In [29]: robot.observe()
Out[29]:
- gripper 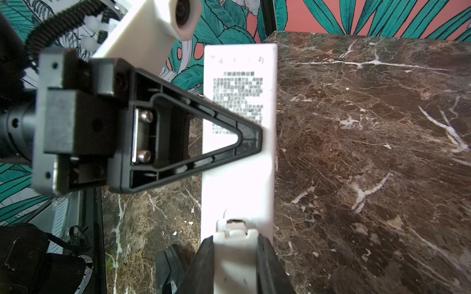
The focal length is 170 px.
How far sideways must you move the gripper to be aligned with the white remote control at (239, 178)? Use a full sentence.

The horizontal offset in the image from the tool tip to the white remote control at (239, 178) is 5 millimetres to the right.

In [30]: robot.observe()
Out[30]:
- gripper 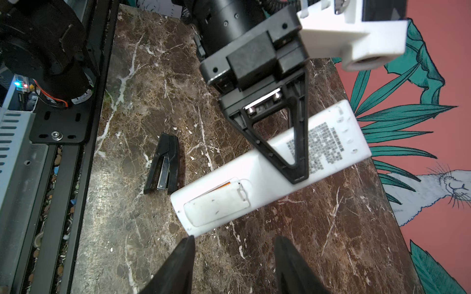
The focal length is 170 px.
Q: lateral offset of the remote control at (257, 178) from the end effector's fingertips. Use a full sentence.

Laterally, the remote control at (257, 178) lies away from the gripper tips by 23 millimetres to the right.

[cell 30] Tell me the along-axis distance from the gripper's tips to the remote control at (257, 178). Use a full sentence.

Along the tool axis, the remote control at (257, 178) sits beyond the tool tip by 60 millimetres.

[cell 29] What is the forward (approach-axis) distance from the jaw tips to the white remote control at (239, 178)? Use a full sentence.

The remaining forward travel before the fingers are even with the white remote control at (239, 178) is 26 millimetres.

